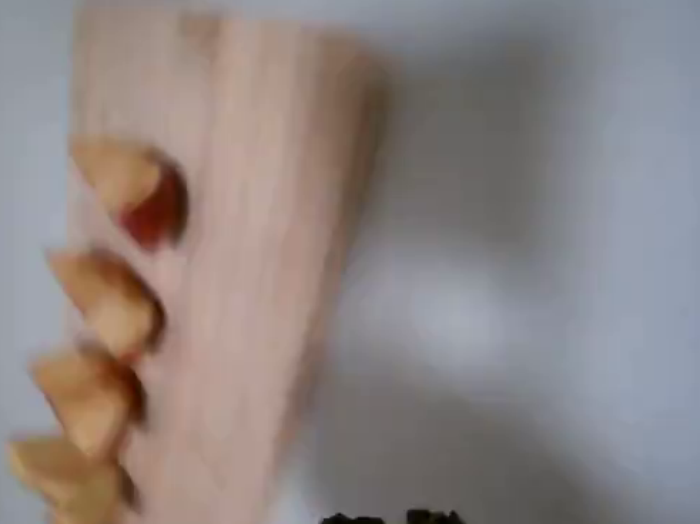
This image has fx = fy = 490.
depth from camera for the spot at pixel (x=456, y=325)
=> 103 millimeters.
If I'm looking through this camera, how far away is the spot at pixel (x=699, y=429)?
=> 80 millimeters.
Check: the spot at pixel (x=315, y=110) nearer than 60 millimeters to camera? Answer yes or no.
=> No.
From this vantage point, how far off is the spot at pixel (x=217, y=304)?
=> 141 millimeters.
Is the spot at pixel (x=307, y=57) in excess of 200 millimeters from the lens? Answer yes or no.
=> No.
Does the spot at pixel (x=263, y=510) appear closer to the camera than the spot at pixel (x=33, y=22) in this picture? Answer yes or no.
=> Yes.
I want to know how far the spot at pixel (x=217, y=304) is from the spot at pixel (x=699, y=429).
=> 111 millimeters.
